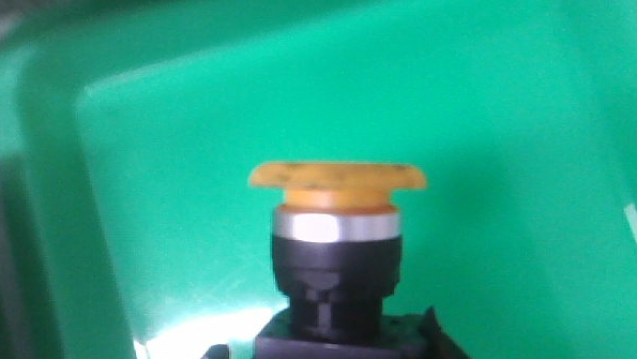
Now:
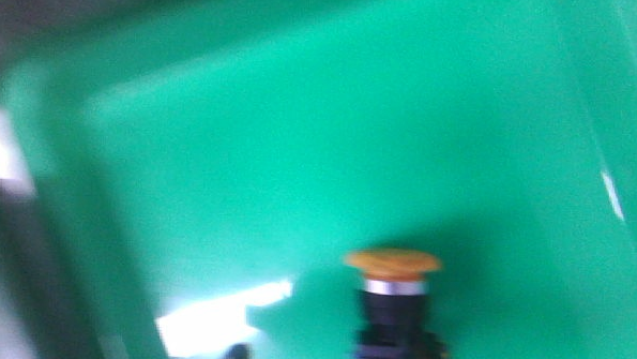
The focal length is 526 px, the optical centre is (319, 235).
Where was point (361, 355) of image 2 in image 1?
moved
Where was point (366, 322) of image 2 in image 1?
moved
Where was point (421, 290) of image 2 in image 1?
moved
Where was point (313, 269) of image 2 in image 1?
hidden
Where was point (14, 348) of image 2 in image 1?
out of view
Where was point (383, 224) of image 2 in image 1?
hidden
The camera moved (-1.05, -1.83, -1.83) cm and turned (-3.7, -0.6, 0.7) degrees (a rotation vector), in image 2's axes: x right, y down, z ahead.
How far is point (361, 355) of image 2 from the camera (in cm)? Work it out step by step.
Same point in image 1: it moved, so can't triangulate
Depth by eye ~ 20.9 cm
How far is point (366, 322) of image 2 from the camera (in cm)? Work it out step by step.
Same point in image 1: it moved, so can't triangulate
Depth by eye ~ 22.3 cm
